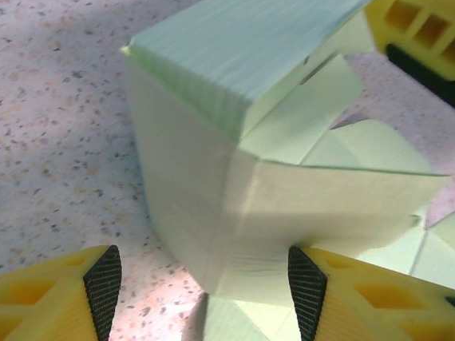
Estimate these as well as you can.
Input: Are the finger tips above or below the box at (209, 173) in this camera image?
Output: below
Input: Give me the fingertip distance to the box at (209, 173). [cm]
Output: 3.1cm
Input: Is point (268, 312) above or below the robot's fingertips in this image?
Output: below
